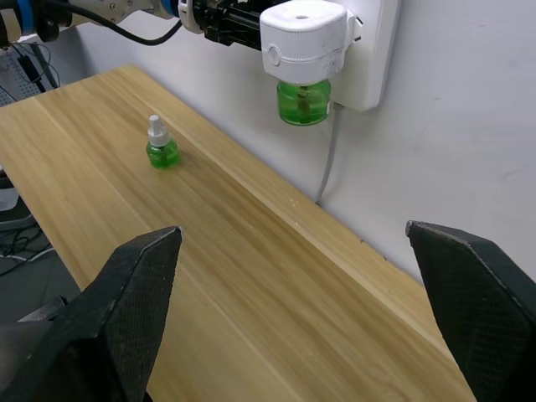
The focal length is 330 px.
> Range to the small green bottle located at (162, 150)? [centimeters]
47.9
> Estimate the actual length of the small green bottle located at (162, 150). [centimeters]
6.4
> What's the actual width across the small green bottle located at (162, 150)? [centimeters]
3.9
